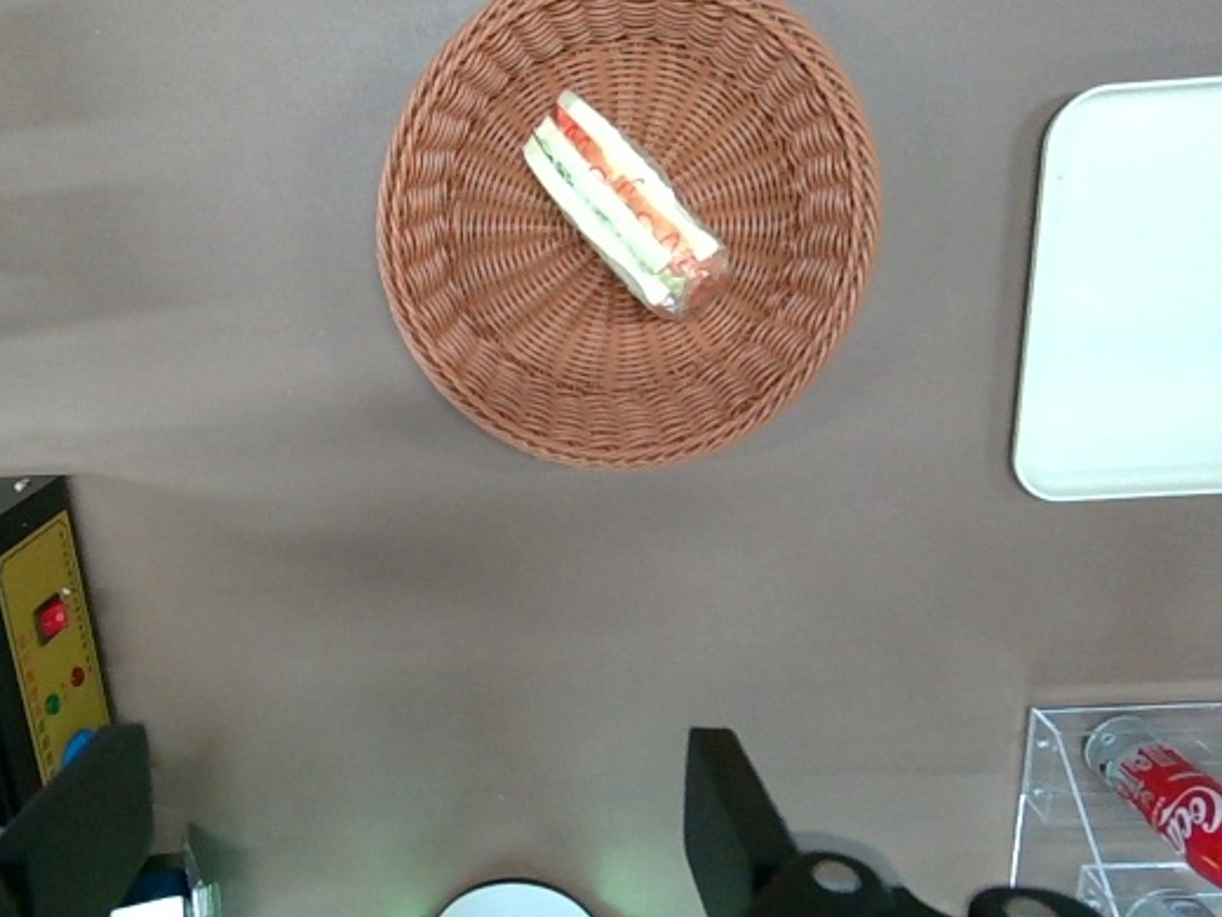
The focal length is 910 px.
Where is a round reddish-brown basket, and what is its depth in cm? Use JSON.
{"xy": [466, 273], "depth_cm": 59.0}
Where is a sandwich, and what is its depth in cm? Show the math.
Location: (621, 203)
Endpoints: (586, 233), (657, 172)
Size in pixels = √((657 − 586)² + (233 − 172)²) = 94 px
Physical size ≈ 4.9 cm
Distance from the camera = focal length × physical size ÷ size in pixels = 910 × 4.9 ÷ 94 = 47.4 cm
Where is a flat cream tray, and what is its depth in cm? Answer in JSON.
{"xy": [1145, 299], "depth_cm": 58.4}
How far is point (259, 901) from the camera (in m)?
0.75
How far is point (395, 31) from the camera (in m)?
0.56
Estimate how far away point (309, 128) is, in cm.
57.9
